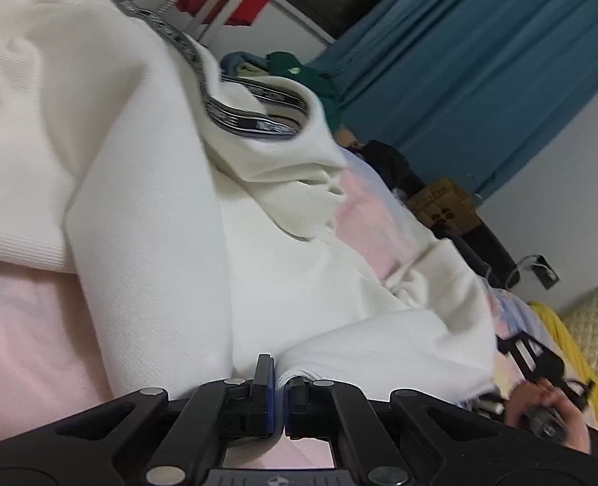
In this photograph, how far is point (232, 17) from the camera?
1226 mm

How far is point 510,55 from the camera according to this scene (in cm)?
176.1

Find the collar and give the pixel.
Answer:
[260,116]

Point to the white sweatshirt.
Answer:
(153,205)

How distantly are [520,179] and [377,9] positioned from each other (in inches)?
56.62

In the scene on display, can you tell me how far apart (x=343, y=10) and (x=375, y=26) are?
33.0 centimetres

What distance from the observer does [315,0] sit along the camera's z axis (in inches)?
68.21

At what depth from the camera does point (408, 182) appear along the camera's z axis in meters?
2.126

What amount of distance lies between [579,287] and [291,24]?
6.430 ft

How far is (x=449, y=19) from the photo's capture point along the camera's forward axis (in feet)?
5.307

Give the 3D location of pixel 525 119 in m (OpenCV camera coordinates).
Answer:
(1.449, -0.815, 2.057)

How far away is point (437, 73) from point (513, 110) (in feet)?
2.002

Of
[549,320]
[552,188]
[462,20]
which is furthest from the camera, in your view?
[552,188]

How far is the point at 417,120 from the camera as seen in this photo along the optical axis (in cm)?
200.7

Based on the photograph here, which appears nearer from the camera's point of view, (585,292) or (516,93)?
(585,292)

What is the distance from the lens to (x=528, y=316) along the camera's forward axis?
3.658 feet

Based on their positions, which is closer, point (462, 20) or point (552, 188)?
point (462, 20)

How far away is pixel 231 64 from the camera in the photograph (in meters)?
1.485

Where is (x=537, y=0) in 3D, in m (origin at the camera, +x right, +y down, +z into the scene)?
(1.371, -1.422, 1.537)
